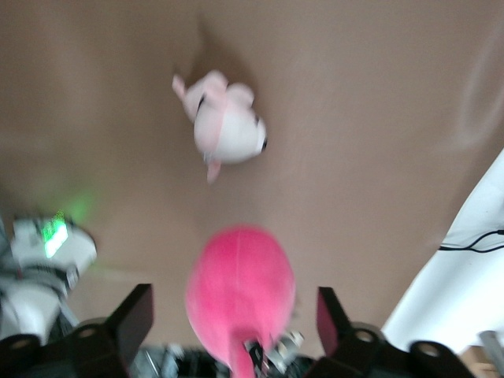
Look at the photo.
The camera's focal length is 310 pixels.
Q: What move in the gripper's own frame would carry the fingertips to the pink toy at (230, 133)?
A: left 0.9 inches; up 4.8 inches; forward 10.8 inches
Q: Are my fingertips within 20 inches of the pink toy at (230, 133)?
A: yes
